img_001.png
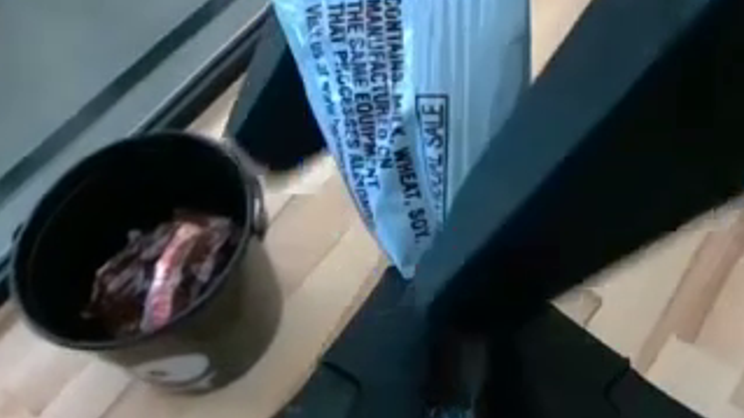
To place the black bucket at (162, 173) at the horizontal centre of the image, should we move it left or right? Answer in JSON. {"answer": "right"}
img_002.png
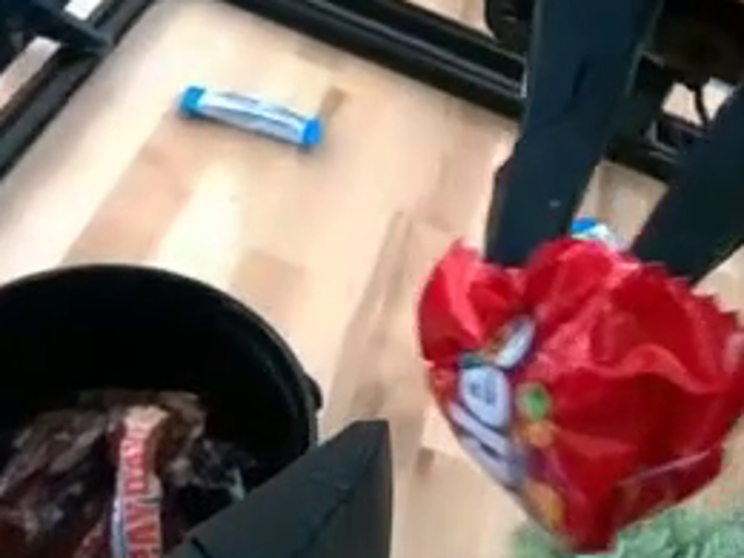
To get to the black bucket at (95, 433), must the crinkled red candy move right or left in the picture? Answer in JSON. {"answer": "left"}
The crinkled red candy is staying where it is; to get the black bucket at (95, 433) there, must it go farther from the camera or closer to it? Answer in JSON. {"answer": "closer"}
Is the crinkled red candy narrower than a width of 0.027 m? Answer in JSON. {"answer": false}
